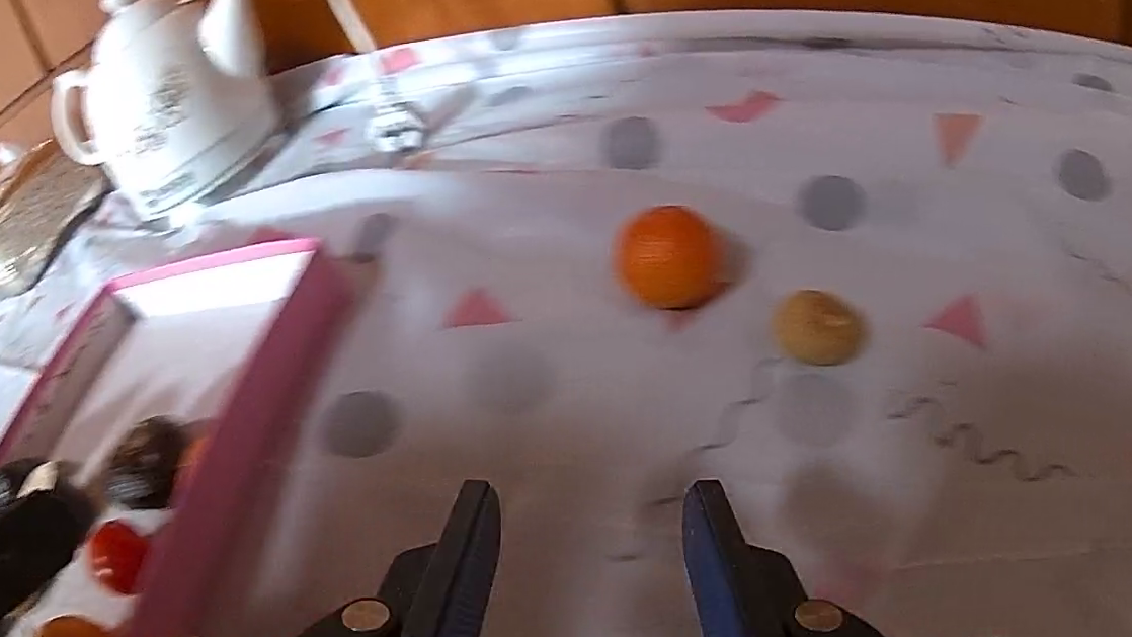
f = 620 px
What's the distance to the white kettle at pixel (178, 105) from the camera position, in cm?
Roughly 35.4 cm.
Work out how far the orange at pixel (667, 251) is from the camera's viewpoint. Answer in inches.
About 8.6 in from the camera.
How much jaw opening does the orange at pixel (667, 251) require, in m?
About 0.039 m.
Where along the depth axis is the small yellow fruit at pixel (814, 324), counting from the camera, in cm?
It's 19.4 cm away.
